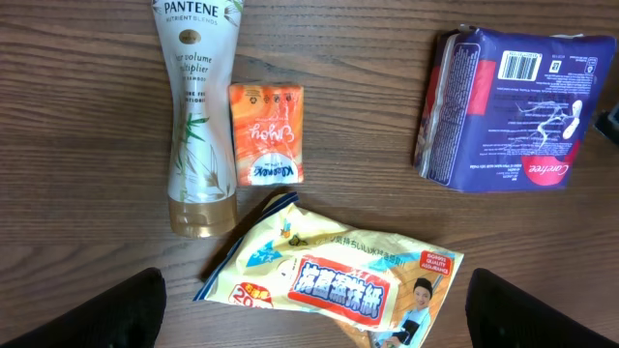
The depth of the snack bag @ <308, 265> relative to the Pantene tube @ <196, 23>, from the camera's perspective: farther.
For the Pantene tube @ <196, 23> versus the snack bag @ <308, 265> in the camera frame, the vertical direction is up.
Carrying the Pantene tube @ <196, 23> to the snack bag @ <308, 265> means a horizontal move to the right in the frame.
